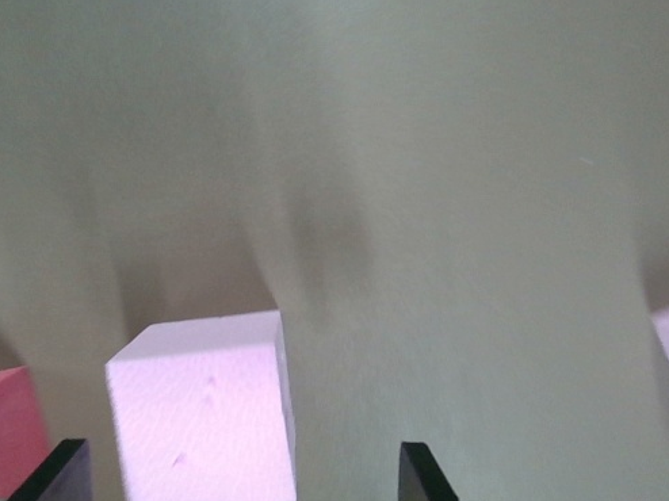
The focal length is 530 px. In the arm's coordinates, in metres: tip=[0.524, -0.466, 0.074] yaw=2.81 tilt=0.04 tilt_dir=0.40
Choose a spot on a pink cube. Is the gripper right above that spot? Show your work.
Pink cube: at (203, 412)
Where the gripper would land: (245, 471)
Gap right in the image ≈ -0.013 m
Gap up in the image ≈ 0.019 m
Image right, in the arm's axes = (cos(yaw), sin(yaw)) = (cos(2.81), sin(2.81)) = (-0.946, 0.326)
Image up, in the arm's axes = (-sin(yaw), cos(yaw)) = (-0.326, -0.946)
Move = gap right × image right + gap up × image up = -0.013 × (-0.946, 0.326) + 0.019 × (-0.326, -0.946) = (0.006, -0.022) m
Goal = tip + move = (0.524, -0.466) + (0.006, -0.022) = (0.530, -0.488) m
Length of the move = √(0.006² + (-0.022)²) = 0.023 m
Lined up (within 0.02 m)? 0.023 ≥ 0.02, so no
